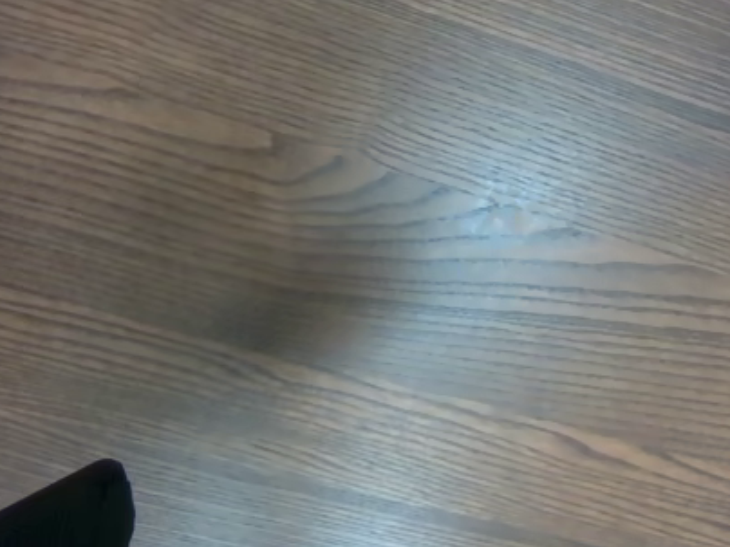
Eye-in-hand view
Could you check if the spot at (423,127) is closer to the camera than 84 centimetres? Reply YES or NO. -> YES
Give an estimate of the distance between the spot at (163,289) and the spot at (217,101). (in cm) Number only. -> 10.9
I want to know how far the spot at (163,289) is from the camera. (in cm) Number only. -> 34.4
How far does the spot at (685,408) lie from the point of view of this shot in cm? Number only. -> 36.1
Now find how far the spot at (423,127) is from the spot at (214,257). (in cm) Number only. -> 14.0
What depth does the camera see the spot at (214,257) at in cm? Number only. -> 34.3
